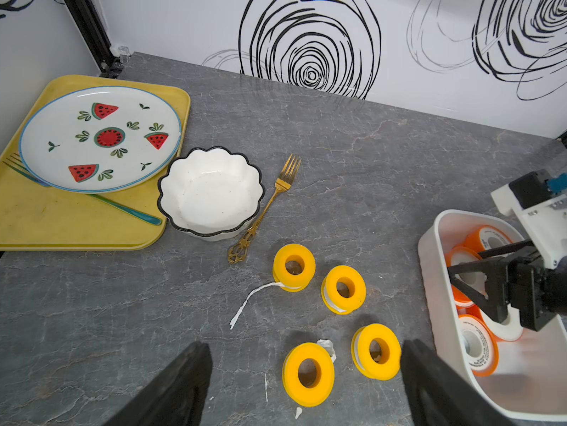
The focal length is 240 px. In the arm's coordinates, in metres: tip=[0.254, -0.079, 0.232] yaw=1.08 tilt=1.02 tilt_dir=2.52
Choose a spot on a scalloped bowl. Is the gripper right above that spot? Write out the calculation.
Scalloped bowl: at (211, 188)
Where the gripper would land: (265, 361)
Error right in the picture ≈ -0.102 m
Error up in the picture ≈ 0.219 m
Picture right, in the arm's axes = (cos(yaw), sin(yaw)) = (cos(1.08), sin(1.08)) = (0.471, 0.882)
Picture up, in the arm's axes = (-sin(yaw), cos(yaw)) = (-0.882, 0.471)
Move = error right × picture right + error up × picture up = -0.102 × (0.471, 0.882) + 0.219 × (-0.882, 0.471) = (-0.241, 0.013) m
New position = tip + move = (0.254, -0.079) + (-0.241, 0.013) = (0.013, -0.066) m
Distance to move = √((-0.241)² + 0.013²) = 0.241 m
Lined up (within 0.02 m)? 0.241 ≥ 0.02, so no
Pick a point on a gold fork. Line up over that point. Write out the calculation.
Gold fork: at (237, 252)
Where the gripper would land: (265, 361)
Error right in the picture ≈ -0.050 m
Error up in the picture ≈ 0.126 m
Picture right, in the arm's axes = (cos(yaw), sin(yaw)) = (cos(1.08), sin(1.08)) = (0.471, 0.882)
Picture up, in the arm's axes = (-sin(yaw), cos(yaw)) = (-0.882, 0.471)
Move = error right × picture right + error up × picture up = -0.050 × (0.471, 0.882) + 0.126 × (-0.882, 0.471) = (-0.135, 0.015) m
New position = tip + move = (0.254, -0.079) + (-0.135, 0.015) = (0.119, -0.064) m
Distance to move = √((-0.135)² + 0.015²) = 0.136 m
Lined up already (within 0.02 m)? 0.136 ≥ 0.02, so no
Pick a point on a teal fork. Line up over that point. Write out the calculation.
Teal fork: at (121, 207)
Where the gripper would land: (265, 361)
Error right in the picture ≈ -0.215 m
Error up in the picture ≈ 0.174 m
Picture right, in the arm's axes = (cos(yaw), sin(yaw)) = (cos(1.08), sin(1.08)) = (0.471, 0.882)
Picture up, in the arm's axes = (-sin(yaw), cos(yaw)) = (-0.882, 0.471)
Move = error right × picture right + error up × picture up = -0.215 × (0.471, 0.882) + 0.174 × (-0.882, 0.471) = (-0.255, -0.108) m
New position = tip + move = (0.254, -0.079) + (-0.255, -0.108) = (-0.001, -0.187) m
Distance to move = √((-0.255)² + (-0.108)²) = 0.277 m
Lined up already (within 0.02 m)? 0.277 ≥ 0.02, so no
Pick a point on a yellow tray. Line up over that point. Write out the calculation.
Yellow tray: at (22, 215)
Where the gripper would land: (265, 361)
Error right in the picture ≈ -0.325 m
Error up in the picture ≈ 0.152 m
Picture right, in the arm's axes = (cos(yaw), sin(yaw)) = (cos(1.08), sin(1.08)) = (0.471, 0.882)
Picture up, in the arm's axes = (-sin(yaw), cos(yaw)) = (-0.882, 0.471)
Move = error right × picture right + error up × picture up = -0.325 × (0.471, 0.882) + 0.152 × (-0.882, 0.471) = (-0.287, -0.215) m
New position = tip + move = (0.254, -0.079) + (-0.287, -0.215) = (-0.033, -0.294) m
Distance to move = √((-0.287)² + (-0.215)²) = 0.359 m
Lined up already (within 0.02 m)? 0.359 ≥ 0.02, so no
